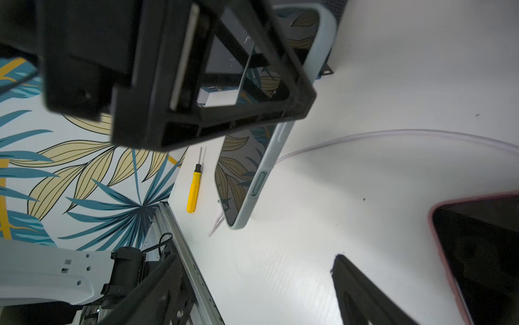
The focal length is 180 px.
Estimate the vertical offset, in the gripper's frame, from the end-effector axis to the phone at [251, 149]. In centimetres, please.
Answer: You'd move 3 cm up.
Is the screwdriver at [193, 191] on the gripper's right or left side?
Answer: Left.
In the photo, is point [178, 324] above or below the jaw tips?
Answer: In the photo, point [178, 324] is below the jaw tips.
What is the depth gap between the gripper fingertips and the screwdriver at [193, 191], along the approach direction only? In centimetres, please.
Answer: Roughly 31 cm ahead of the tips.
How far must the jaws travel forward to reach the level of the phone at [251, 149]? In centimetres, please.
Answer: Approx. 6 cm.
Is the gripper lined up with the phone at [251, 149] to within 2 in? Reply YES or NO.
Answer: YES
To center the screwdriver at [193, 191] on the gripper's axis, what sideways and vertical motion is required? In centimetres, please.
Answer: You'd move 16 cm left and 18 cm down.
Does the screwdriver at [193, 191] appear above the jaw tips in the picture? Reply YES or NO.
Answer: YES.
